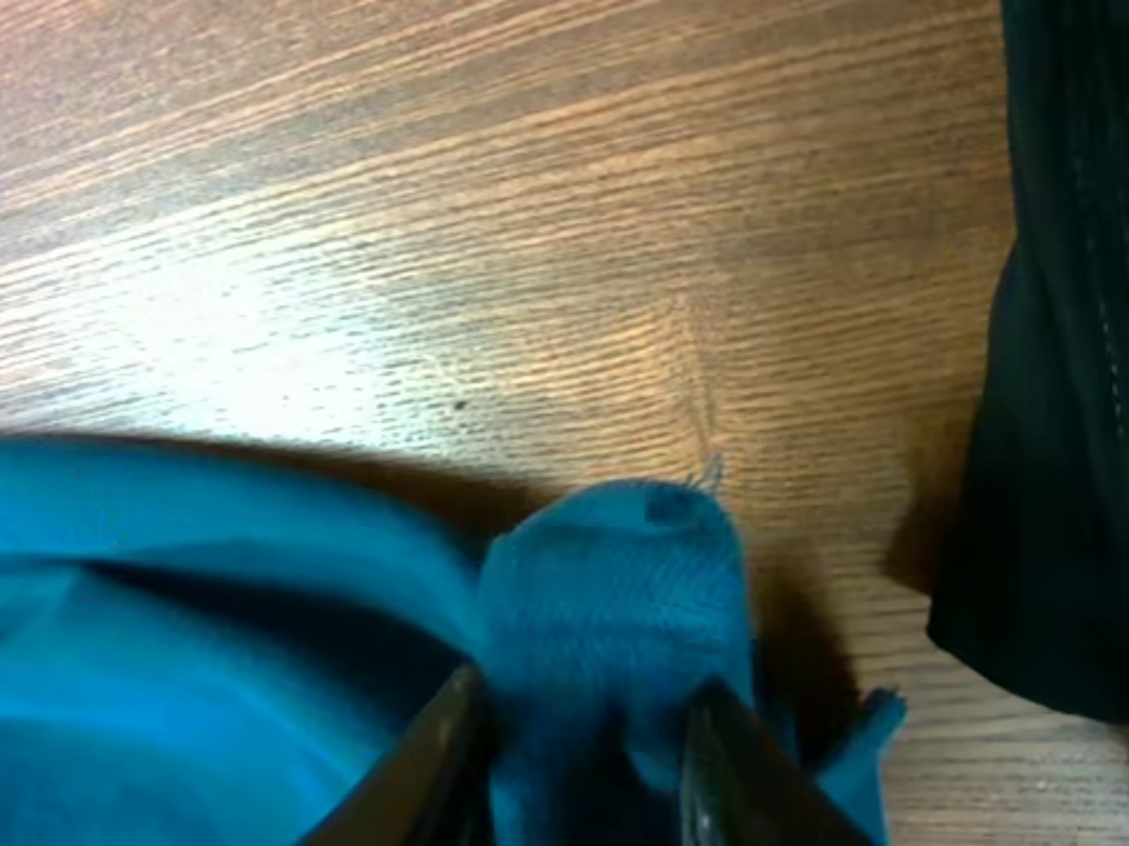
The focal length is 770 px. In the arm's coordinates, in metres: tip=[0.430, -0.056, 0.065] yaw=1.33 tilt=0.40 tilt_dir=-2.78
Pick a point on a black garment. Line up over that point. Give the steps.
Black garment: pixel (1127, 607)
Spot straight below the gripper: (597, 700)
Gap right in the picture ≈ 0.078 m
Gap up in the picture ≈ 0.002 m
Picture right, in the arm's axes = (cos(yaw), sin(yaw)) = (cos(1.33), sin(1.33)) = (0.238, 0.971)
Picture up, in the arm's axes = (-sin(yaw), cos(yaw)) = (-0.971, 0.238)
Move = gap right × picture right + gap up × picture up = 0.078 × (0.238, 0.971) + 0.002 × (-0.971, 0.238) = (0.017, 0.076) m
New position = tip + move = (0.430, -0.056) + (0.017, 0.076) = (0.447, 0.020) m
Distance to move = √(0.017² + 0.076²) = 0.078 m
Lined up before the move (within 0.02 m)? 0.078 ≥ 0.02, so no
